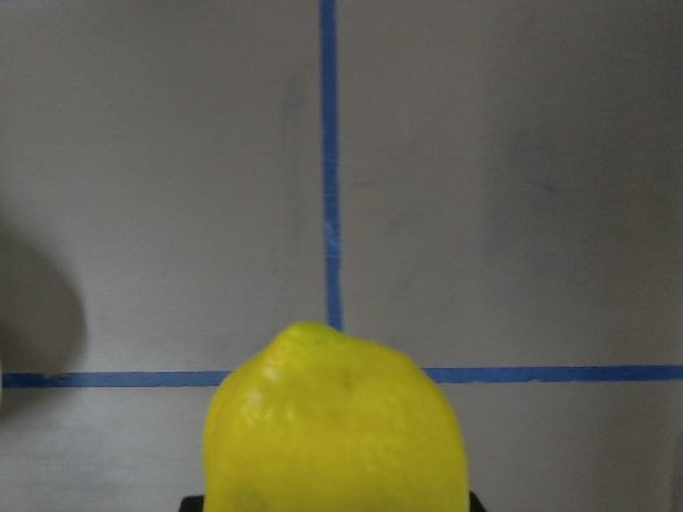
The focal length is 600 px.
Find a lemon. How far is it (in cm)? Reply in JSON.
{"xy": [336, 508], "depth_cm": 11.9}
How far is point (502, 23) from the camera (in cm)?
34.2
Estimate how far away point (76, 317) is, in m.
0.383
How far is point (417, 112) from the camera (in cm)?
35.2
